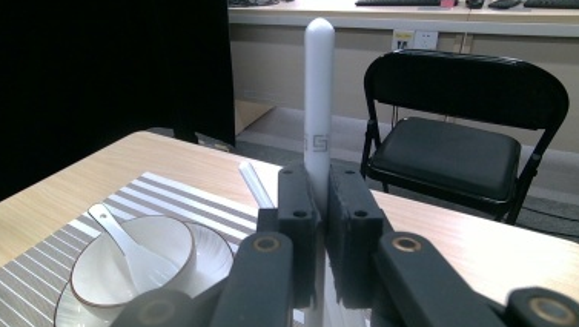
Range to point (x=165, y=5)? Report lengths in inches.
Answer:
About 58.4 inches.
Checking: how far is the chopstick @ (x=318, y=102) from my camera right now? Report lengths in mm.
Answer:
About 94 millimetres.
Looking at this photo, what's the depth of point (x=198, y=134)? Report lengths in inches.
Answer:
About 73.5 inches.
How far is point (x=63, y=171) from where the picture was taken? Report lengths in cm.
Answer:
About 61.1 centimetres.
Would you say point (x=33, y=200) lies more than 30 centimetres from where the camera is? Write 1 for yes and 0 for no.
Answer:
1
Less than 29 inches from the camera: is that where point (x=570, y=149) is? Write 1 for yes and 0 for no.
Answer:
0
